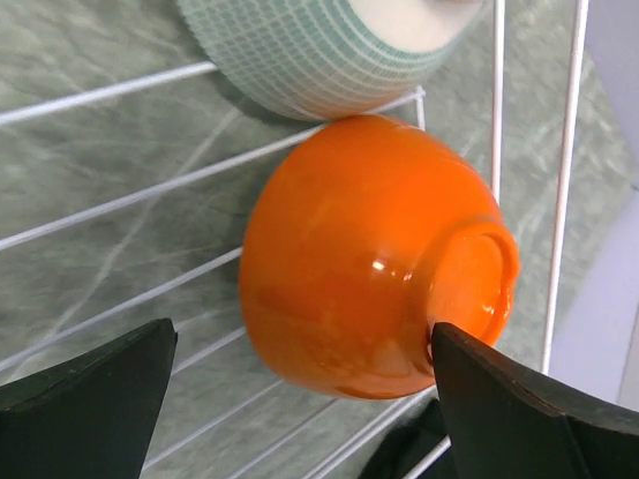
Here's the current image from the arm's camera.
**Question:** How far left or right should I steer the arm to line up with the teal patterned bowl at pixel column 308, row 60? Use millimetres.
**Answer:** right: 3 millimeters

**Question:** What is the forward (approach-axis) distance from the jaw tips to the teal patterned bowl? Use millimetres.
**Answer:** 38 millimeters

